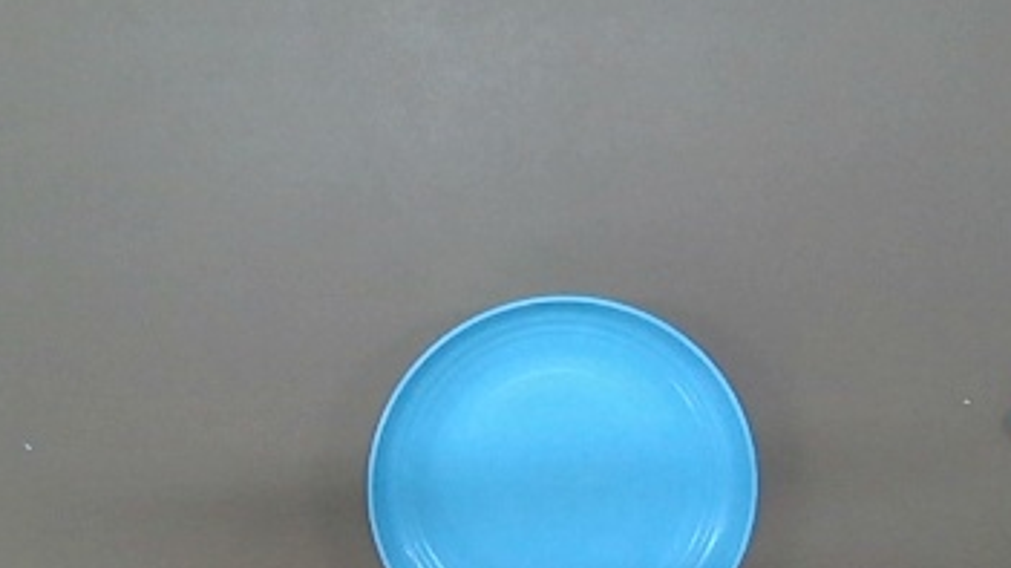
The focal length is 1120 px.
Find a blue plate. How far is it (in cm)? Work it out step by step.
Position in the image: (563, 471)
Edge pixels: (370, 487), (756, 487)
Apparent span = 756 − 370 = 386 px
True span ≈ 19.6 cm
Depth = focal length × true span ÷ apparent span = 1120 × 19.6 ÷ 386 = 56.9 cm
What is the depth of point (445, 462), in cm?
58.1
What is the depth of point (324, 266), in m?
0.575
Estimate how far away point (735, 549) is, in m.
0.570
